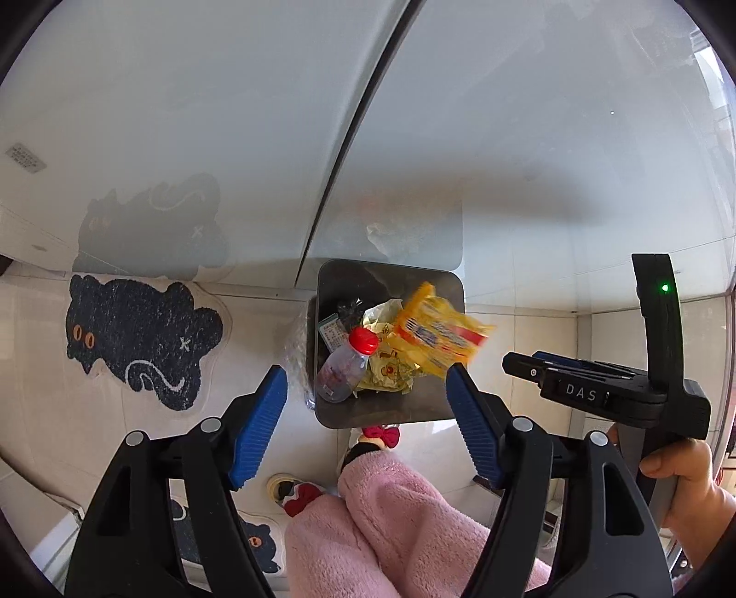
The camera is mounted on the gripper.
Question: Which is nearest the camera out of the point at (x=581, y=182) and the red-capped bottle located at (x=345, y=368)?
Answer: Pretty sure it's the point at (x=581, y=182).

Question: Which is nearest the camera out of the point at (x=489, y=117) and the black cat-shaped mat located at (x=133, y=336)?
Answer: Pretty sure it's the point at (x=489, y=117).

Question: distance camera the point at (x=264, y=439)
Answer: Around 8.2 centimetres.

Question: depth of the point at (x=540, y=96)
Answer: It's 7.2 centimetres away.

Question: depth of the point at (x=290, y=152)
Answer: The depth is 12.8 centimetres.

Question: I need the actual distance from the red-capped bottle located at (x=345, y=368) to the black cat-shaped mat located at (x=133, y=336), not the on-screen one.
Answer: I'd say 57.6 centimetres.

